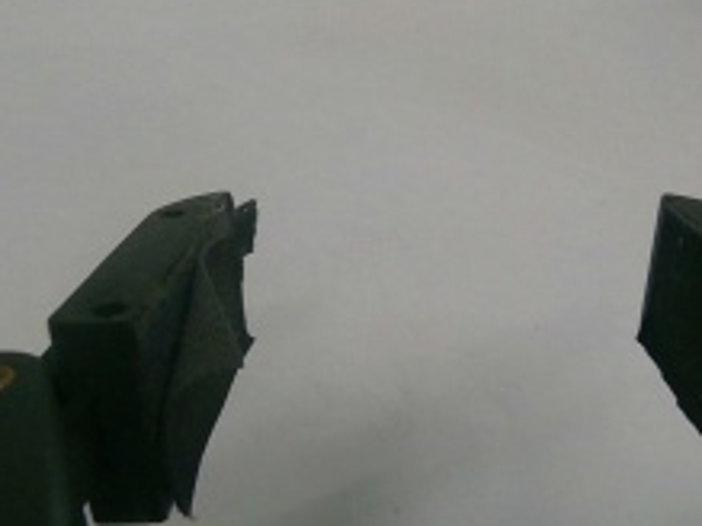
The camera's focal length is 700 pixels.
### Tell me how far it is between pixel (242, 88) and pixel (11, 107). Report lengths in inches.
2.3 inches.

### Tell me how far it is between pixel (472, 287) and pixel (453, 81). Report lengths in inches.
3.2 inches.

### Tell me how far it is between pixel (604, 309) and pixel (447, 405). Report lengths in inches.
1.9 inches.

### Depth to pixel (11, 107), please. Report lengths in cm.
18.7 centimetres.

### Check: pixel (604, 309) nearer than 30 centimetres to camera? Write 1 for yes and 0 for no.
1

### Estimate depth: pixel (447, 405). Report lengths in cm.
14.2 centimetres.

